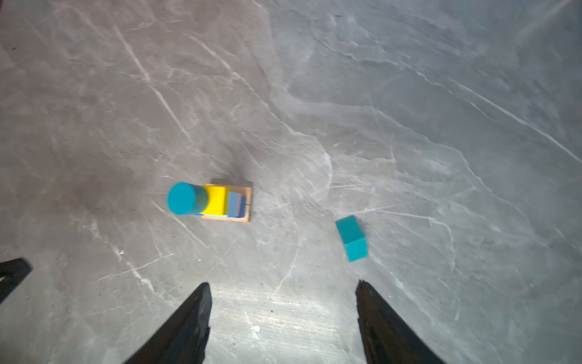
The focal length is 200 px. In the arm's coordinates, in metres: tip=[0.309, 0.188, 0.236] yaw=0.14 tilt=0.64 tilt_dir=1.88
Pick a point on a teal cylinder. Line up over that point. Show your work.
Teal cylinder: pixel (186, 196)
Where the gripper would land: (300, 236)
Offset right in the image ≈ -0.104 m
Offset up in the image ≈ 0.050 m
Image right, in the arm's axes = (cos(yaw), sin(yaw)) = (cos(0.14), sin(0.14)) = (0.990, 0.140)
Image up, in the arm's axes = (-sin(yaw), cos(yaw)) = (-0.140, 0.990)
Move = offset right × image right + offset up × image up = -0.104 × (0.990, 0.140) + 0.050 × (-0.140, 0.990) = (-0.110, 0.035) m
New position = tip + move = (0.309, 0.188) + (-0.110, 0.035) = (0.199, 0.223) m
Distance to move = √((-0.110)² + 0.035²) = 0.115 m
Lined up before moving (within 0.02 m)? 0.115 ≥ 0.02, so no
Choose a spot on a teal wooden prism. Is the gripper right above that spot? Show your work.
Teal wooden prism: pixel (348, 228)
Where the gripper would land: (300, 236)
Offset right in the image ≈ 0.071 m
Offset up in the image ≈ 0.013 m
Image right, in the arm's axes = (cos(yaw), sin(yaw)) = (cos(0.14), sin(0.14)) = (0.990, 0.140)
Image up, in the arm's axes = (-sin(yaw), cos(yaw)) = (-0.140, 0.990)
Move = offset right × image right + offset up × image up = 0.071 × (0.990, 0.140) + 0.013 × (-0.140, 0.990) = (0.068, 0.023) m
New position = tip + move = (0.309, 0.188) + (0.068, 0.023) = (0.377, 0.211) m
Distance to move = √(0.068² + 0.023²) = 0.072 m
Lined up (within 0.02 m)? 0.072 ≥ 0.02, so no
